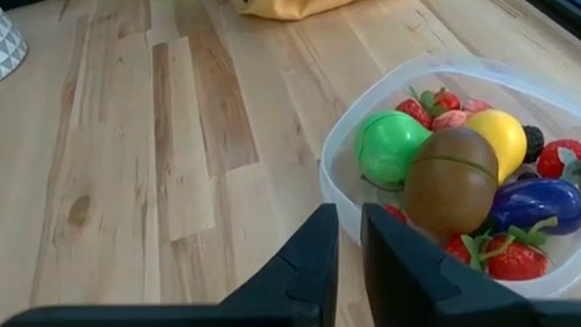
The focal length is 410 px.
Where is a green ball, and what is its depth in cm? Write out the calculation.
Location: (392, 135)
Opposite edges: (367, 177), (404, 113)
Apparent span = √((404 − 367)² + (177 − 113)²) = 74 px
Actual span ≈ 5.0 cm
Distance = focal length × actual span ÷ apparent span = 410 × 5.0 ÷ 74 = 27.7 cm
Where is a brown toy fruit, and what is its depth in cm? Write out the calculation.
Location: (450, 181)
Opposite edges: (428, 231), (477, 134)
Apparent span = √((477 − 428)² + (231 − 134)²) = 109 px
Actual span ≈ 6.2 cm
Distance = focal length × actual span ÷ apparent span = 410 × 6.2 ÷ 109 = 23.3 cm
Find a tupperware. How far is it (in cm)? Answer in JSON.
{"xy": [520, 92], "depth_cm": 29.6}
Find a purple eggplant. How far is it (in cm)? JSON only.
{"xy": [530, 200], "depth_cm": 24.0}
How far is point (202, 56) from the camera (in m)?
0.455
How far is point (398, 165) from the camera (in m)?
0.269
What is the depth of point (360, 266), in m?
0.269
